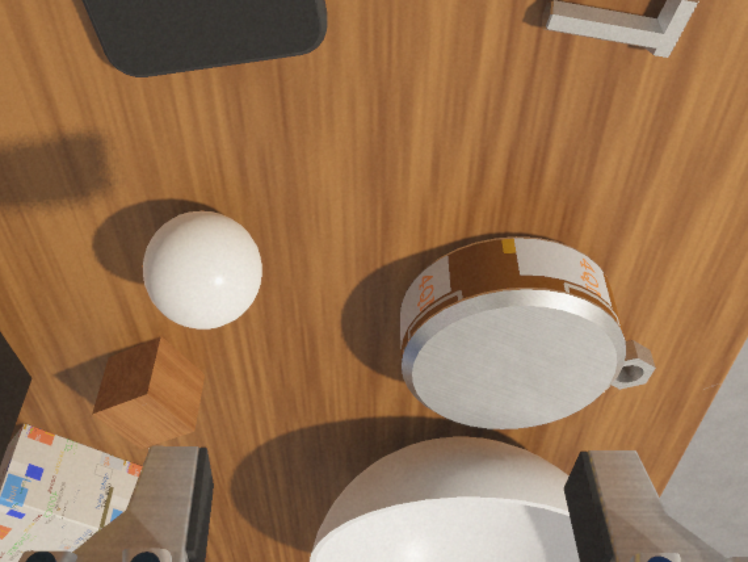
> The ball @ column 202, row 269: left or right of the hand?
I'm going with left.
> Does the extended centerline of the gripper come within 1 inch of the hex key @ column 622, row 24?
no
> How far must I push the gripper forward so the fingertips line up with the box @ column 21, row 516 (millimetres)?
Roughly 118 millimetres.
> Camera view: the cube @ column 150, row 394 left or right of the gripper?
Going by the photo, left.
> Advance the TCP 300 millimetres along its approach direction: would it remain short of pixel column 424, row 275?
no
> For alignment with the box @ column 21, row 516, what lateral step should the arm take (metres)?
I'd say 0.164 metres left.
